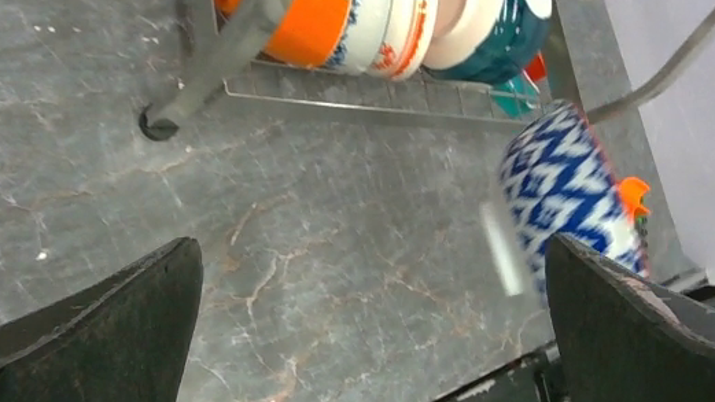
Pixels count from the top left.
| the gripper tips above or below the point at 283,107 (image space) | below |
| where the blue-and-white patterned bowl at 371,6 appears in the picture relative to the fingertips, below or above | above |
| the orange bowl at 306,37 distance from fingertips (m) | 0.209 |
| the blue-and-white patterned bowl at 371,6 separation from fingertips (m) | 0.216 |
